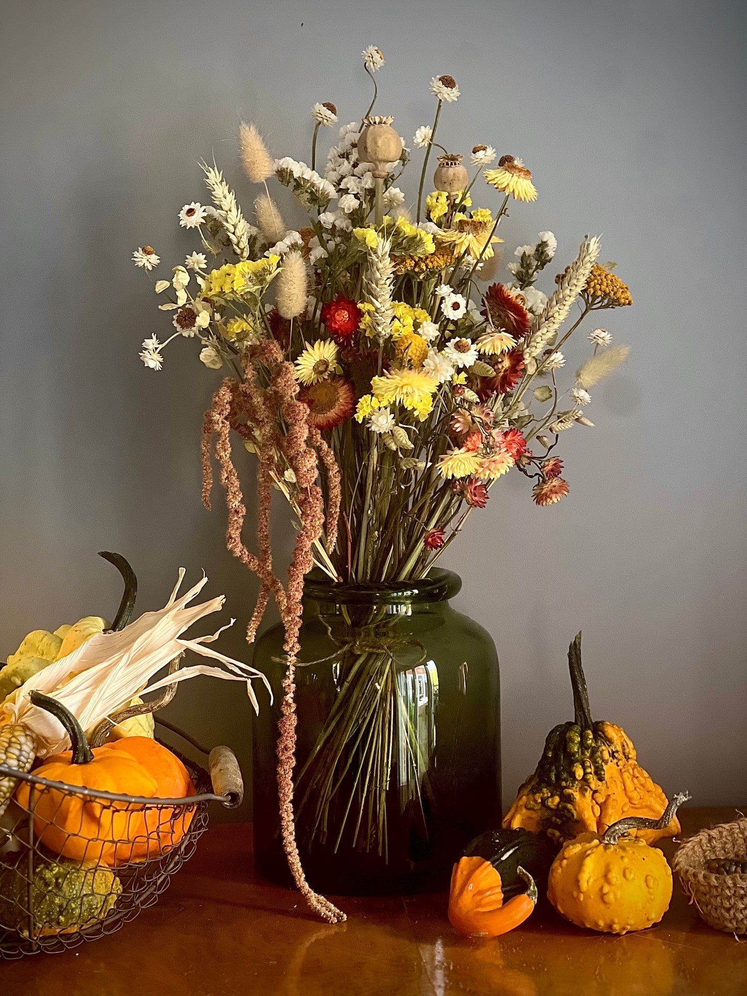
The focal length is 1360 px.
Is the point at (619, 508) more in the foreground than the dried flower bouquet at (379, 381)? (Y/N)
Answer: N
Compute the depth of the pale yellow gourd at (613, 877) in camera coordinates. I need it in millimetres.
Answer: 983 millimeters
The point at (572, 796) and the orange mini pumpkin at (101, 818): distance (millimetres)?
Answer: 366 millimeters
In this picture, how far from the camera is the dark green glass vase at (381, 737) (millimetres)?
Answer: 1052 millimeters
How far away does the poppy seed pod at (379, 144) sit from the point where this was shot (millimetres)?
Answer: 1026 millimeters
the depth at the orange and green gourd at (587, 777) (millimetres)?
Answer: 1073 millimeters
